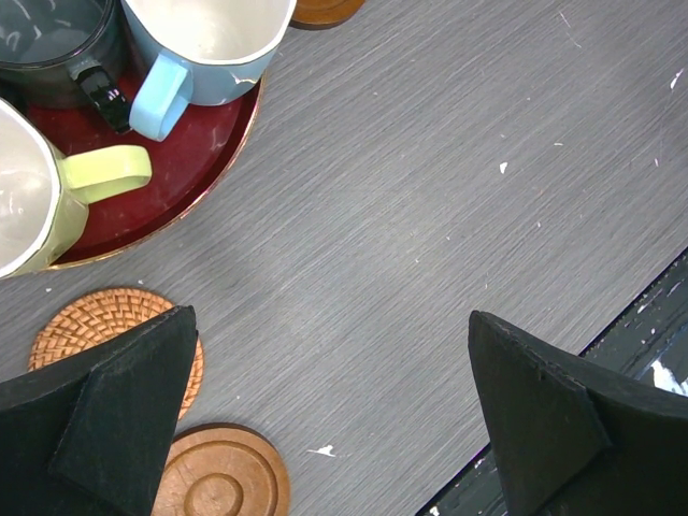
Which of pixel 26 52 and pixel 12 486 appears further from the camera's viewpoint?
pixel 26 52

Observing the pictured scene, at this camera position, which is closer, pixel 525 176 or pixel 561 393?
pixel 561 393

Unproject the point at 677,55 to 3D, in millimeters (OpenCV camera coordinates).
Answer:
(339, -206, 472)

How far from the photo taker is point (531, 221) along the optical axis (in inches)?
16.51

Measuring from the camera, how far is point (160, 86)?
0.219m

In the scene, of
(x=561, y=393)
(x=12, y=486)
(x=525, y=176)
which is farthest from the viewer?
(x=525, y=176)

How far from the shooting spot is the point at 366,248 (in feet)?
1.208

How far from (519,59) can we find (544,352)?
0.381 m

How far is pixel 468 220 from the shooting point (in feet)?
1.305

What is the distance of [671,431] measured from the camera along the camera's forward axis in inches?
2.33

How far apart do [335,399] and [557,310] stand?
22.4cm

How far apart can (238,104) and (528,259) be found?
0.280 m

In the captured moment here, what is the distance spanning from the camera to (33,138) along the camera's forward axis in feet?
0.630

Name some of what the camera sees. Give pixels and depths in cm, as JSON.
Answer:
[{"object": "woven coaster", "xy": [92, 324], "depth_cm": 30.3}, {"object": "black rail", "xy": [672, 305], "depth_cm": 47.9}, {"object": "wooden coaster", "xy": [228, 483], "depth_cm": 33.3}]

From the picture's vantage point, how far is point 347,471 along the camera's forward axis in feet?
1.210

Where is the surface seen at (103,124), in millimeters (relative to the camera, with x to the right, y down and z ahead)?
(-158, -88, 301)

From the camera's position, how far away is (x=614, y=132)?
0.448m

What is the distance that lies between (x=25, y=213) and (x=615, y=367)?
1.682 feet
